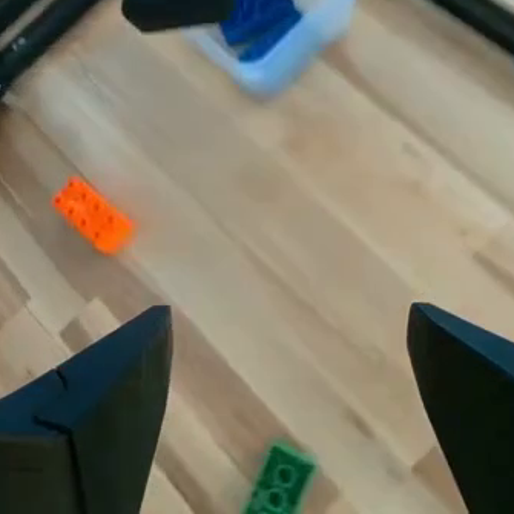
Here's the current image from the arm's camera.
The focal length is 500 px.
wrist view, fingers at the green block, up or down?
The answer is down.
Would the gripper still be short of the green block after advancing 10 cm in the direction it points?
Yes
